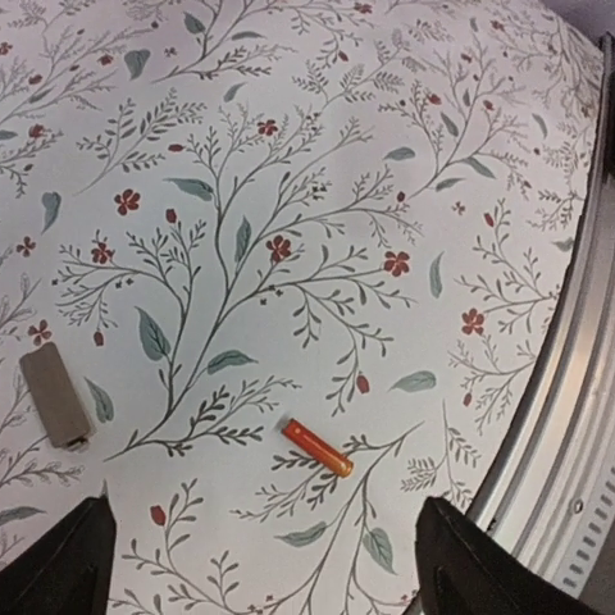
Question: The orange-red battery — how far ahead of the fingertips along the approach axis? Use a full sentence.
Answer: In the gripper's forward direction, the gap from the tips to the orange-red battery measures 10.9 centimeters.

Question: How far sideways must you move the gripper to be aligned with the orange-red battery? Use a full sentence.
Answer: The TCP must translate sideways to align with the orange-red battery, by 1.5 centimeters right.

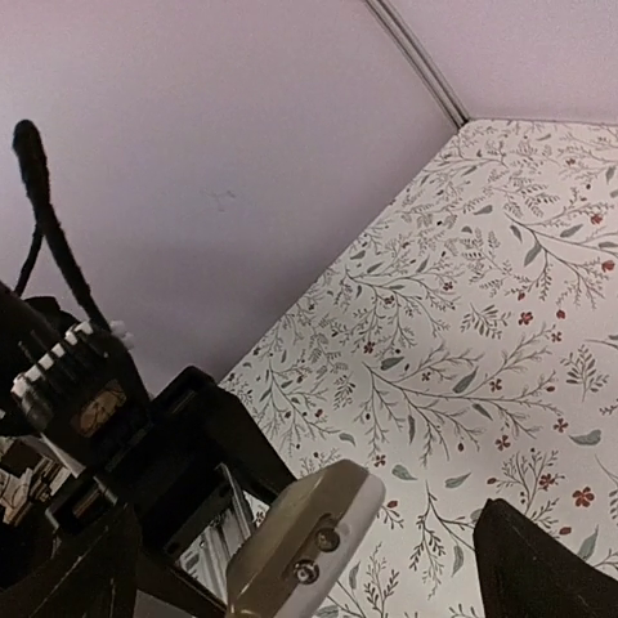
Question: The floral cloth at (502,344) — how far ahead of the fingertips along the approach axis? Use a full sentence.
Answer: In the gripper's forward direction, the gap from the tips to the floral cloth measures 29.7 centimeters.

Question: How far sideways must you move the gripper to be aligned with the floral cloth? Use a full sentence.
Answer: The TCP must translate sideways to align with the floral cloth, by 20.5 centimeters right.

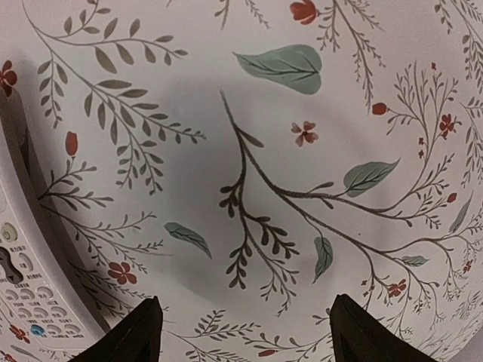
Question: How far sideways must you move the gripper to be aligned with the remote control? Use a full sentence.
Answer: The TCP must translate sideways to align with the remote control, by 8.4 centimeters left.

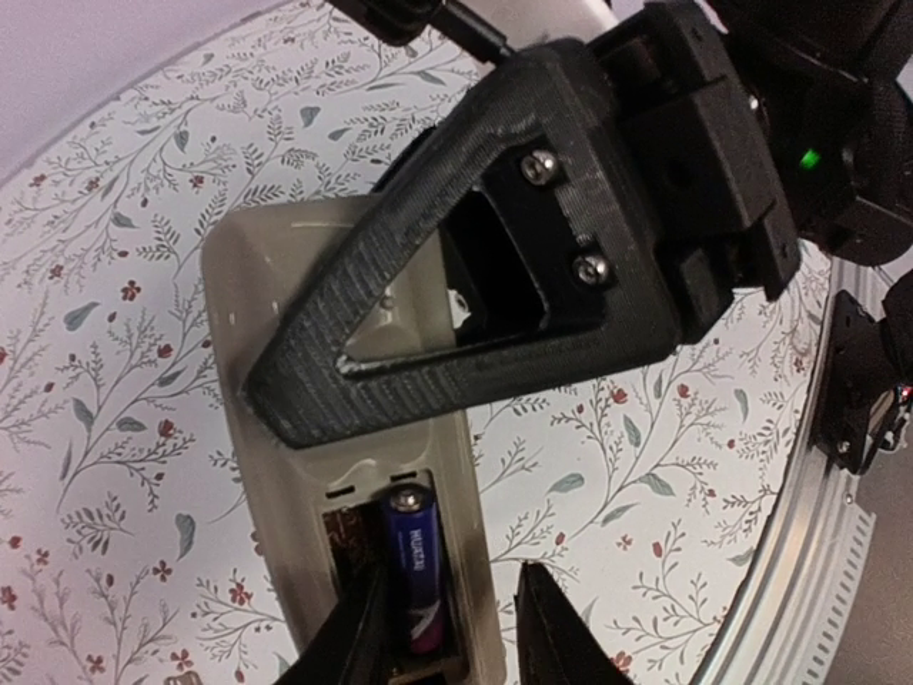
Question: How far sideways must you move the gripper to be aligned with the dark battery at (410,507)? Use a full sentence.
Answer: The TCP must translate sideways to align with the dark battery at (410,507), by 0.8 centimeters left.

